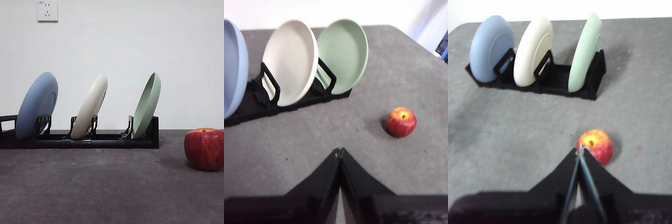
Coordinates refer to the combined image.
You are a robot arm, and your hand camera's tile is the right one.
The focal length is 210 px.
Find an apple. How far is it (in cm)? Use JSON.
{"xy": [595, 145], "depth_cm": 40.2}
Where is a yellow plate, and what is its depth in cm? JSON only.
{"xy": [533, 50], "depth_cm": 50.1}
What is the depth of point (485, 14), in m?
0.948
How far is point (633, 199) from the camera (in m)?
0.057
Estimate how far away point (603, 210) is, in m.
0.070
